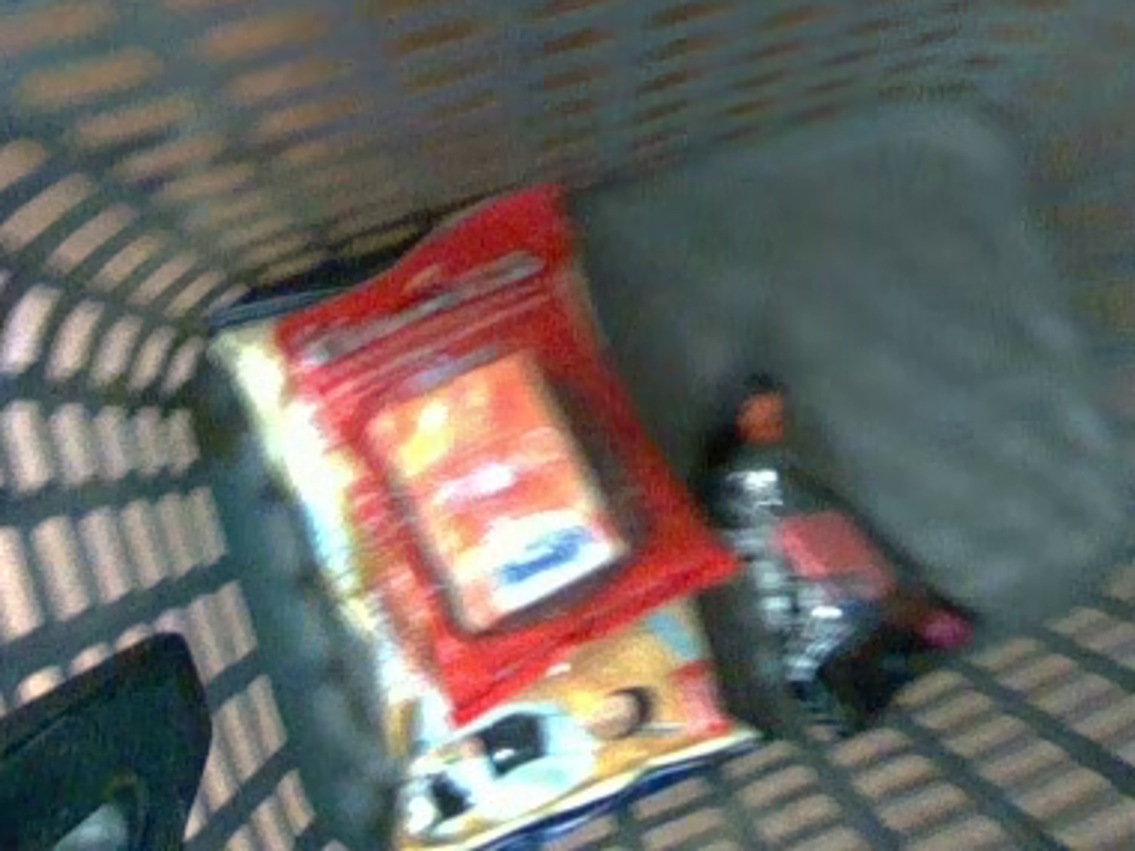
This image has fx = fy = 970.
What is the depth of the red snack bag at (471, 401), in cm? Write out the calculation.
Real span ~ 15.0 cm
Endpoints: (402, 259), (588, 641)
Span in pixels = sqrt((588 - 402)**2 + (641 - 259)**2) = 425 px
Depth = focal length * real span / span in pixels = 970 * 15.0 / 425 = 34.2 cm
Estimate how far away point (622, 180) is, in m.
0.388
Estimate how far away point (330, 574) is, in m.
0.344
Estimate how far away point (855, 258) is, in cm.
41.3
